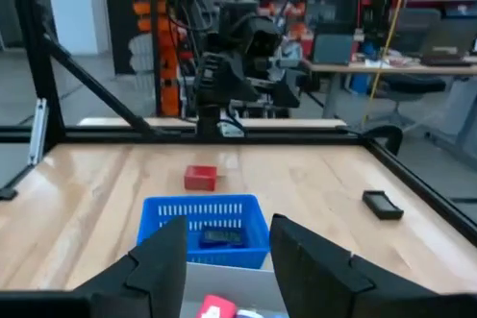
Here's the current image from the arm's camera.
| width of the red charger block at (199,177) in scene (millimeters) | 54 |
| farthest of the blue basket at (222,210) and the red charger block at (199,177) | red charger block |
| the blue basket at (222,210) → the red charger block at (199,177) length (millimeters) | 115 |
